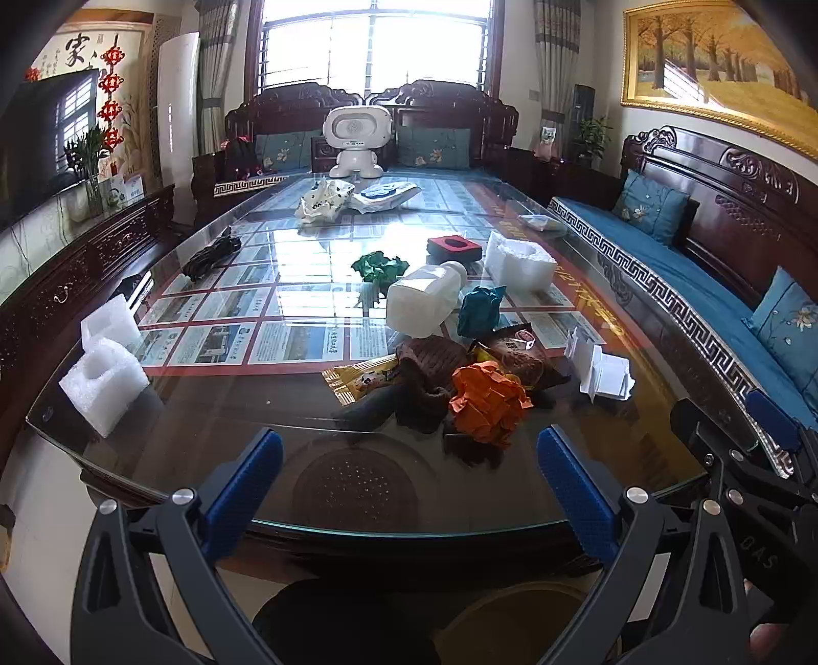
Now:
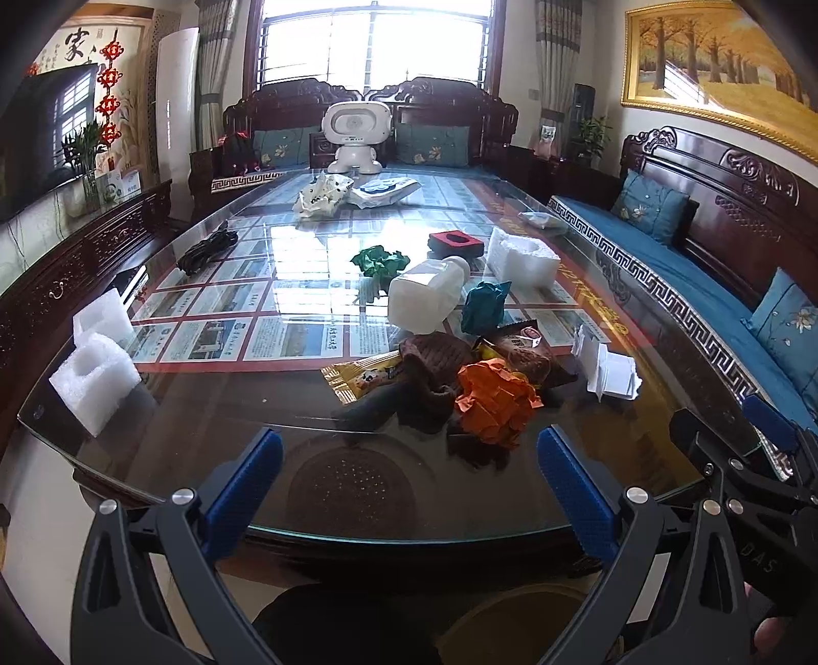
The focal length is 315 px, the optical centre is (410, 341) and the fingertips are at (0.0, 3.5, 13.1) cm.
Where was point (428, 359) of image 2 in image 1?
[424, 362]
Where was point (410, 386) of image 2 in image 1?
[406, 388]
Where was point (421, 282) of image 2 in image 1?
[418, 288]
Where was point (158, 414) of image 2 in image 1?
[164, 416]
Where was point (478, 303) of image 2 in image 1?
[474, 307]
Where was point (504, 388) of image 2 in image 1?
[496, 389]
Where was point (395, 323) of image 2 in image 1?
[394, 328]
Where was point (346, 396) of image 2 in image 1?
[345, 397]
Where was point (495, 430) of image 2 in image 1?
[487, 430]
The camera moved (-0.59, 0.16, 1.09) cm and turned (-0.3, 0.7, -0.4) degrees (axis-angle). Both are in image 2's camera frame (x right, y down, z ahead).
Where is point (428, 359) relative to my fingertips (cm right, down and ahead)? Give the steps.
Same point in image 1: (424, 362)
Lens distortion: small
Corrected for the turn = (424, 362) rotated by (0.3, -0.7, 0.4) degrees = (420, 360)
Disparity in x = 420 - 428 = -8 px, too small to triangulate
Estimated depth ≈ 23.8 cm
Right of the camera = (x - centre x) * depth / focal length = (428 - 410) * 23.8 / 315 = 1.4 cm
Down from the camera = (y - centre y) * depth / focal length = (359 - 341) * 23.8 / 315 = 1.4 cm
From the fingertips = (right, down, depth) - fingertips = (1.4, 1.4, 23.8) - (0.0, 3.5, 13.1) = (1.4, -2.1, 10.7) cm
If I closed now, would that point be between the fingertips? no
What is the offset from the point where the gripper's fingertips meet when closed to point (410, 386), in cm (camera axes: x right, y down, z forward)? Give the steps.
Same point in image 1: (406, 388)
Lens distortion: small
Corrected for the turn = (406, 388) rotated by (0.3, -0.7, 0.4) degrees = (402, 386)
Disparity in x = 402 - 410 = -8 px, too small to triangulate
Estimated depth ≈ 23.7 cm
Right of the camera = (x - centre x) * depth / focal length = (410 - 410) * 23.7 / 315 = 0.0 cm
Down from the camera = (y - centre y) * depth / focal length = (386 - 341) * 23.7 / 315 = 3.4 cm
From the fingertips = (right, down, depth) - fingertips = (0.0, 3.4, 23.7) - (0.0, 3.5, 13.1) = (0.0, -0.1, 10.6) cm
If I closed now, would that point be between the fingertips? no
